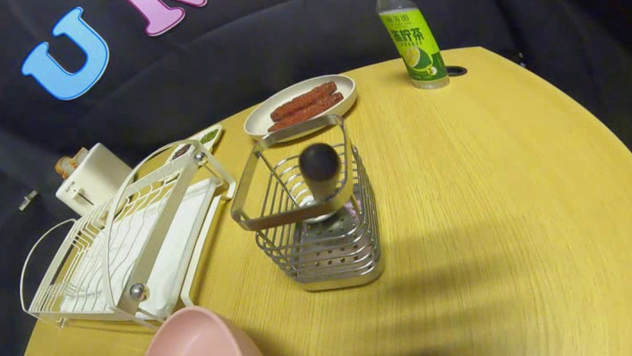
For this image, determine the depth of the spot at 281,337.
195 millimeters
How distant is the spot at 195,107 from the white oval dish seen at 301,107?
366 millimeters
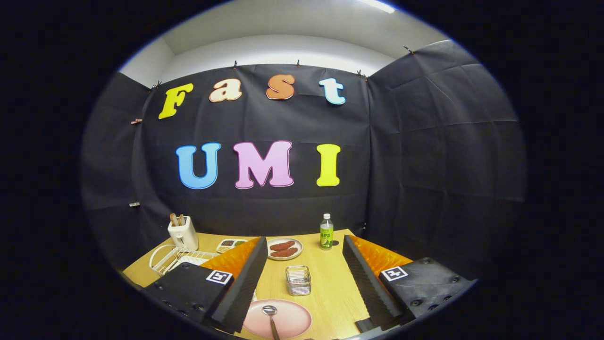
For this image, determine the depth of the green-labelled bottle seen at 326,232.
634 millimeters
How distant is the white toaster seen at 183,232 from the green-labelled bottle seen at 326,232?
673 millimeters
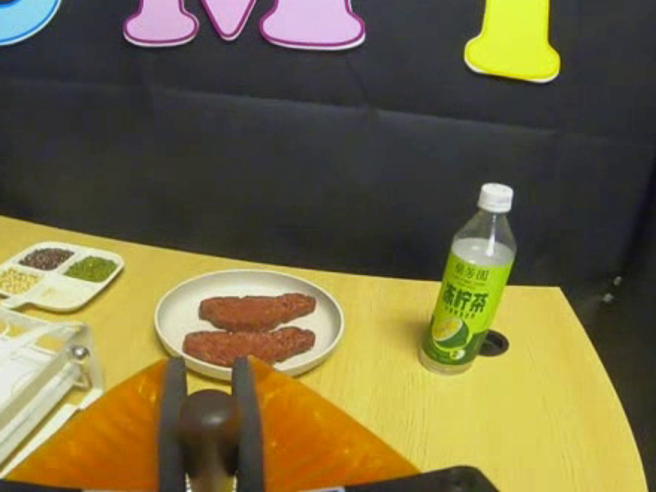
For this image, determine the depth of the spot at 510,329.
542 millimeters
How distant is the spot at 507,308 from the spot at 220,241?
427 millimeters
